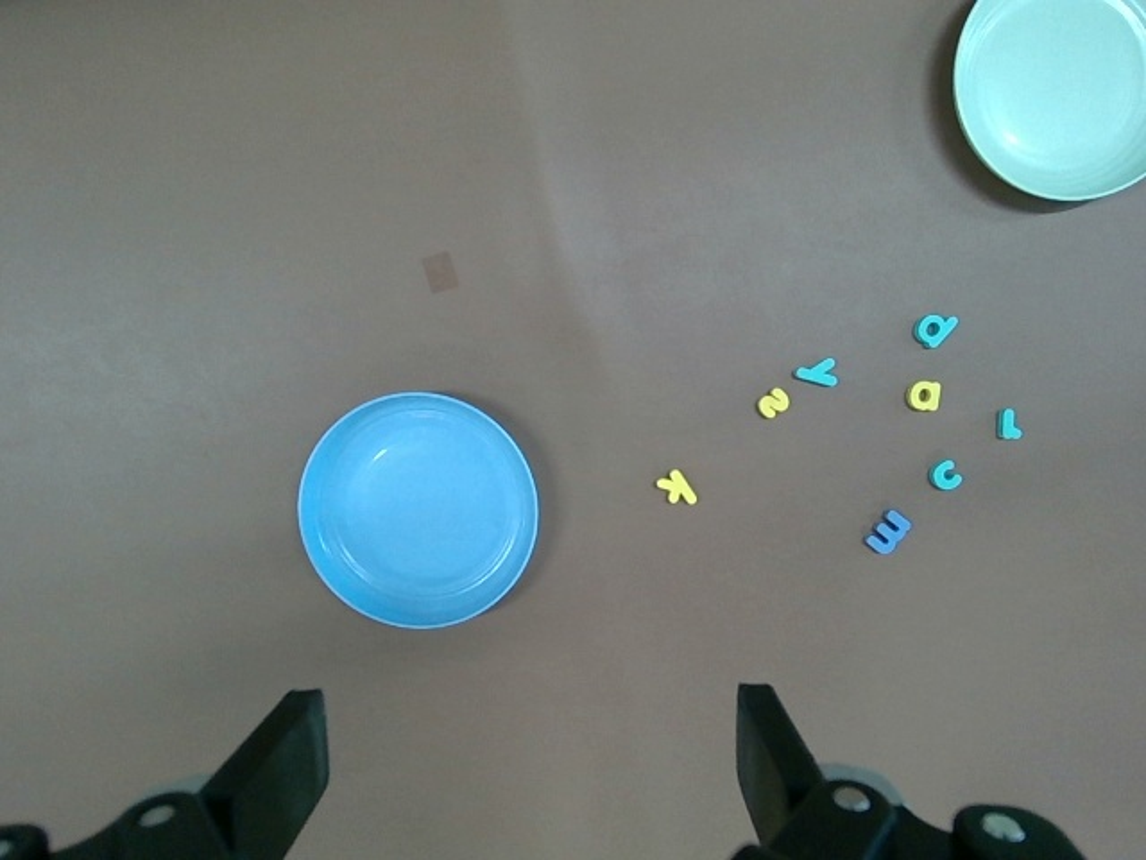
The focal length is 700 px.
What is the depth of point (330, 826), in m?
0.626
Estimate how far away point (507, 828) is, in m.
0.629
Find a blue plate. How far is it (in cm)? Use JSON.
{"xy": [419, 491], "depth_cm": 58.8}
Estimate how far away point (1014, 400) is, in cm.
59.0
